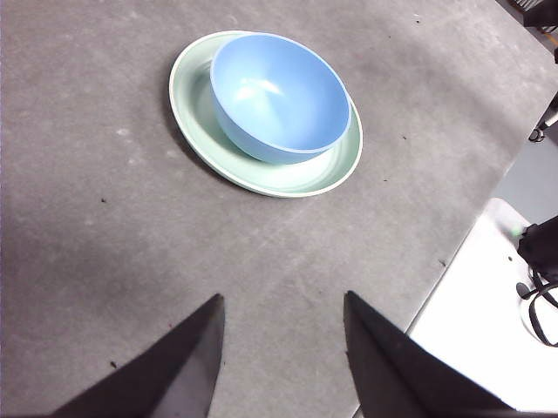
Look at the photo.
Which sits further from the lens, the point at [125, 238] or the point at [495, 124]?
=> the point at [495, 124]
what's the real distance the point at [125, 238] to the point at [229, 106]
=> 17.0 centimetres
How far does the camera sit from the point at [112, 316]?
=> 27.4 centimetres
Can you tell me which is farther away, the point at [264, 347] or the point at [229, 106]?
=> the point at [229, 106]
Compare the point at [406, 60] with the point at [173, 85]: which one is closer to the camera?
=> the point at [173, 85]
